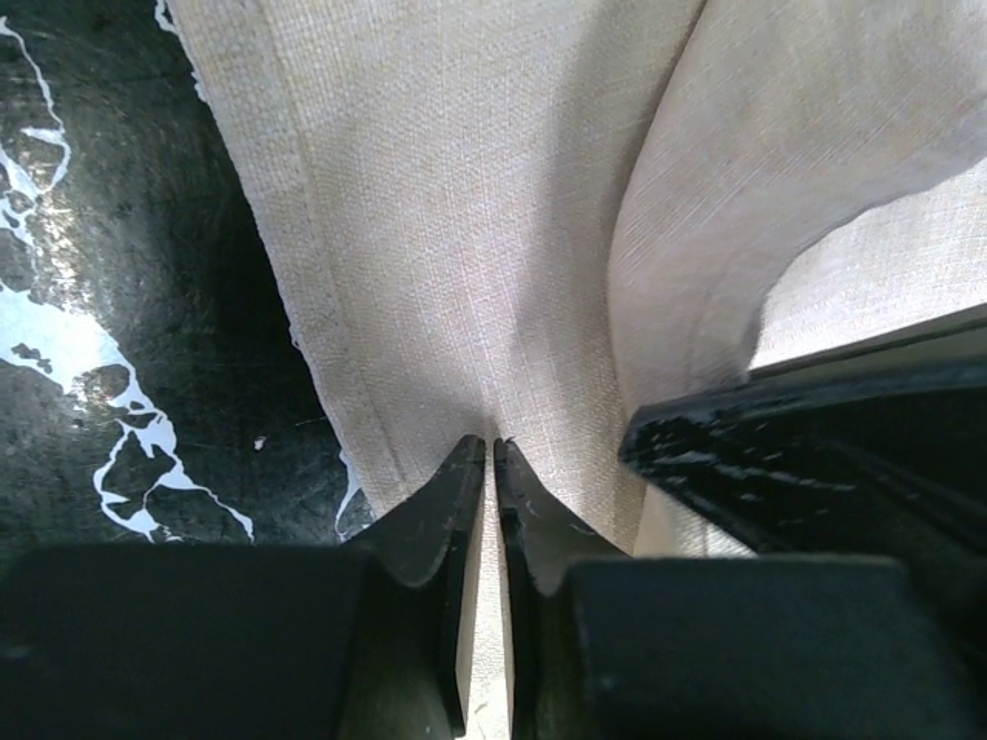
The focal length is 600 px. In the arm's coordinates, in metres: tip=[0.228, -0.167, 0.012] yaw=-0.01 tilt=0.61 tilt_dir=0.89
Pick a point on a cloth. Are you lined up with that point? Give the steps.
Cloth: at (434, 153)
Where the gripper would land if lowered vertically: (488, 453)
Error right in the image ≈ -0.012 m
Error up in the image ≈ 0.070 m
Image right, in the arm's axes = (cos(yaw), sin(yaw)) = (cos(-0.01), sin(-0.01)) = (1.000, -0.010)
Image up, in the arm's axes = (-sin(yaw), cos(yaw)) = (0.010, 1.000)
Move = error right * image right + error up * image up = -0.012 * (1.000, -0.010) + 0.070 * (0.010, 1.000) = (-0.011, 0.070) m
Goal = tip + move = (0.228, -0.167) + (-0.011, 0.070) = (0.217, -0.097) m
Distance to move = sqrt((-0.011)^2 + 0.070^2) = 0.071 m
Lined up (within 0.02 m)? 0.071 >= 0.02, so no
